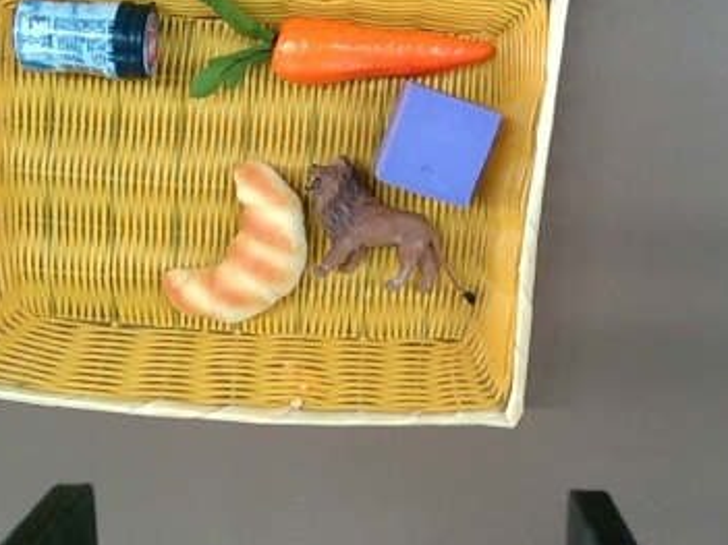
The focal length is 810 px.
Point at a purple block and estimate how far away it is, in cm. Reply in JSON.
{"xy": [436, 146], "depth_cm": 49.0}
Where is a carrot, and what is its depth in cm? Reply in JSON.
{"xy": [312, 52], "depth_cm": 50.5}
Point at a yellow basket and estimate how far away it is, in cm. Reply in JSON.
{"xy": [71, 187], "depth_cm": 55.4}
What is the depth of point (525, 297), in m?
0.505
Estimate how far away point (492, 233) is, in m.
0.540
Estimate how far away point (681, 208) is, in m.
0.563
